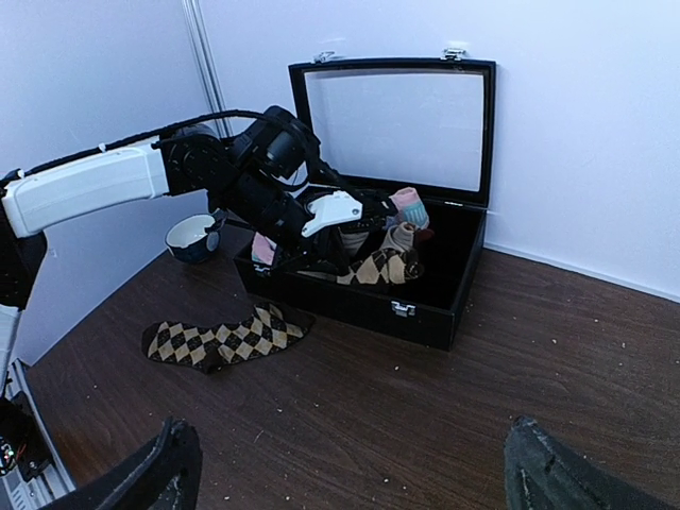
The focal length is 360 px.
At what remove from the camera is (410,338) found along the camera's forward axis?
18.67 inches

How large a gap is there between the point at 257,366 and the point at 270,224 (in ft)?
0.694

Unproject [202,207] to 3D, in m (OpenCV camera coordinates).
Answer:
(-0.369, -0.114, 0.878)

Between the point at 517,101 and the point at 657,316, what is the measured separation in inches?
15.98

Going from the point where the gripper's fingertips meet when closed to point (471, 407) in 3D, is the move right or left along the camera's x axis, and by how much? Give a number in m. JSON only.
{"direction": "right", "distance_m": 0.149}

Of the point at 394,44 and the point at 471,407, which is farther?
the point at 394,44

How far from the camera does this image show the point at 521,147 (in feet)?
1.642

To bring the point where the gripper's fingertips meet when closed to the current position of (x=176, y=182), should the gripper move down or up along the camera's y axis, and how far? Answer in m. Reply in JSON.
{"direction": "up", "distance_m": 0.122}

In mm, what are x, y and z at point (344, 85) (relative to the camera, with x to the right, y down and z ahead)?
(-1, -293, 590)

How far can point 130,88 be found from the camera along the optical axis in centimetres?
62.4

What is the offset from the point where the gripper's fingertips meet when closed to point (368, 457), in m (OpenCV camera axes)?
(0.024, 0.175, 0.267)

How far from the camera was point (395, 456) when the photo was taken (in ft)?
1.165

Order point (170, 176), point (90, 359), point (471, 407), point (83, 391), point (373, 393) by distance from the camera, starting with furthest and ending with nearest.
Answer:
point (90, 359) > point (83, 391) > point (373, 393) > point (471, 407) > point (170, 176)

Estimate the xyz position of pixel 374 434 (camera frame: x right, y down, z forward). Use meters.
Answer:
(0.034, 0.211, 0.382)

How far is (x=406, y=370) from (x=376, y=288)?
11.9 cm

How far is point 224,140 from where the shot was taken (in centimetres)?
33.2

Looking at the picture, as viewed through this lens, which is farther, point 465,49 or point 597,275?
point 597,275

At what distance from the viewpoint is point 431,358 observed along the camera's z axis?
0.454 meters

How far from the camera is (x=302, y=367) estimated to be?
0.472 meters

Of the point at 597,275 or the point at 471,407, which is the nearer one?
the point at 471,407

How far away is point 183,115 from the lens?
0.760m

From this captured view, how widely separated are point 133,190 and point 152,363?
329 millimetres

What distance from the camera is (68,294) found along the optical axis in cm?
61.4

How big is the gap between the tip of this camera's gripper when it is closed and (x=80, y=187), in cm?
32.2

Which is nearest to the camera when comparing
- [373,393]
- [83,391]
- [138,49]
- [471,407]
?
[471,407]

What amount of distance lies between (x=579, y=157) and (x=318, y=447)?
1.769 feet

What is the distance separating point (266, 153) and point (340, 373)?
289 millimetres
